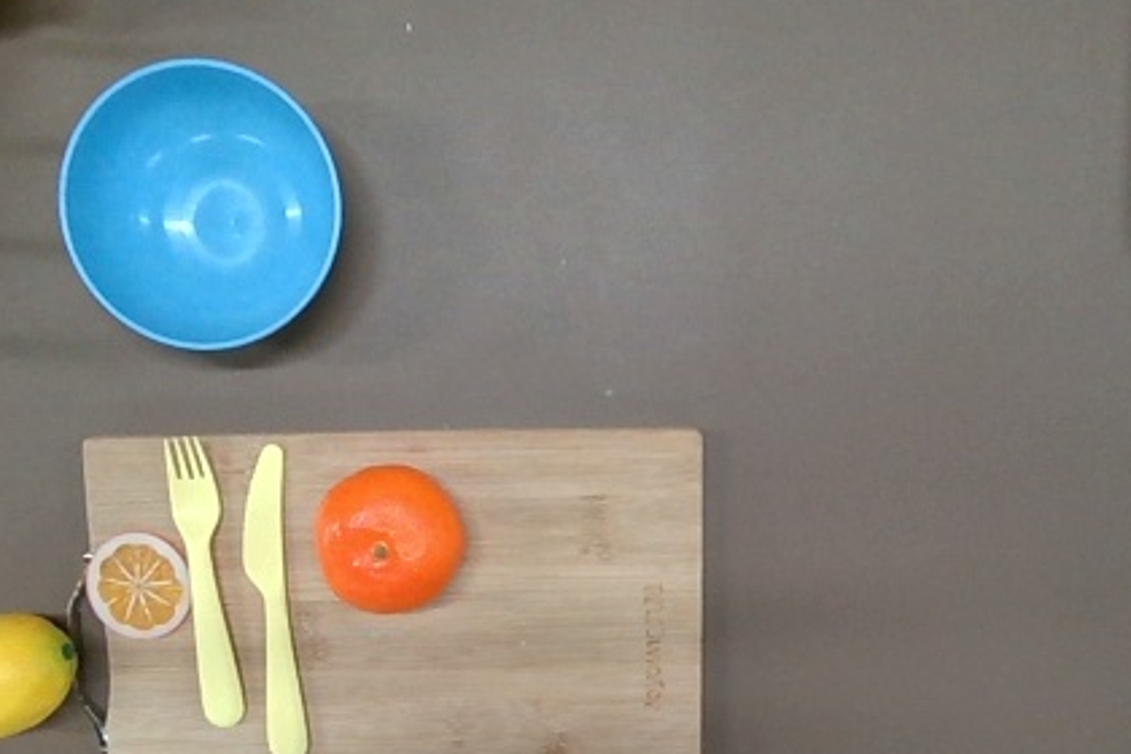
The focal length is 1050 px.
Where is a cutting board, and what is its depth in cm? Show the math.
Location: (521, 717)
Edges: (109, 647), (698, 641)
Apparent span = sqrt((698 - 109)^2 + (647 - 641)^2) = 589 px
Real span: about 32.2 cm
Depth = focal length * real span / apparent span = 1050 * 32.2 / 589 = 57.4 cm
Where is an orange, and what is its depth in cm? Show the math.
Location: (389, 529)
Edges: (318, 548), (464, 527)
Apparent span = sqrt((464 - 318)^2 + (548 - 527)^2) = 148 px
Real span: about 7.3 cm
Depth = focal length * real span / apparent span = 1050 * 7.3 / 148 = 51.8 cm
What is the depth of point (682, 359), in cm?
56.3
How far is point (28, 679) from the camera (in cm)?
53.9
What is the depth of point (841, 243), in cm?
55.5
